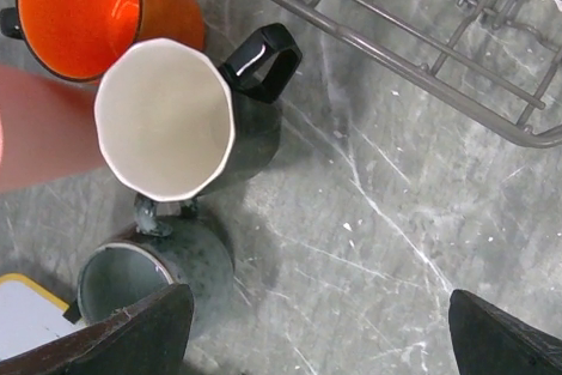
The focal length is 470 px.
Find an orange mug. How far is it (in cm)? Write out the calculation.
Pixel: (85, 7)
Edge pixels: (17, 14), (201, 14)
Apparent size = 201 - 17 = 184 px
Physical size ≈ 11.4 cm
Distance = focal length · physical size / apparent size = 470 · 11.4 / 184 = 29.1 cm
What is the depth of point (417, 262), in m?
0.343
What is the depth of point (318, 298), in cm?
36.8
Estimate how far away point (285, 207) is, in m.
0.360
